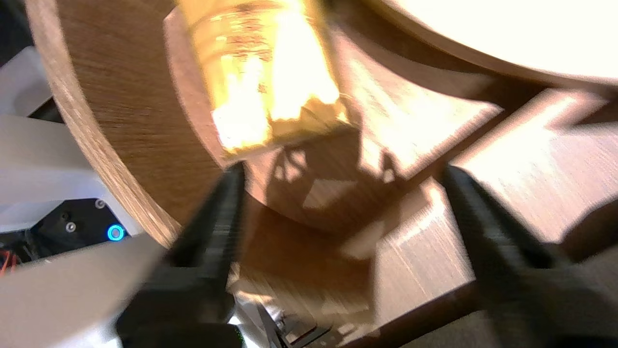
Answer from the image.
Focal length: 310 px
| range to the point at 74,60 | 19.3 centimeters |
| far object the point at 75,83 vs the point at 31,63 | the point at 31,63 |
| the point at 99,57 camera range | 20.7 centimeters |
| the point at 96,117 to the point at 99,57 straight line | 4.5 centimeters |
